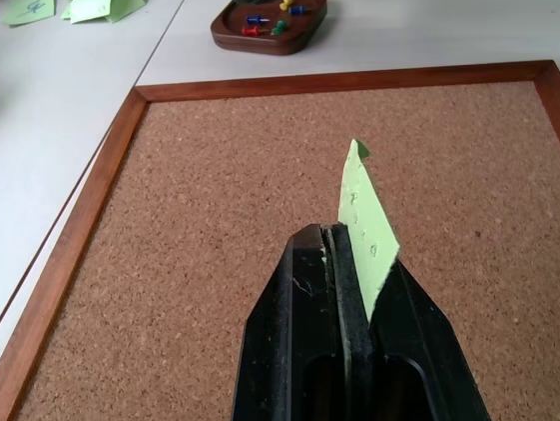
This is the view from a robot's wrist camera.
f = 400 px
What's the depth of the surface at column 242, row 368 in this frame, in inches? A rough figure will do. 2 inches
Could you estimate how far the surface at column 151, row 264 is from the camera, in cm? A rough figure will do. 20 centimetres
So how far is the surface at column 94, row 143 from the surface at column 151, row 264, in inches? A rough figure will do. 5 inches
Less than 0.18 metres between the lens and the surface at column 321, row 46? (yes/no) no
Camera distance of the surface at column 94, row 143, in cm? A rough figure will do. 27 centimetres
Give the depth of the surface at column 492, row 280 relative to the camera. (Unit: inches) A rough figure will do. 7 inches
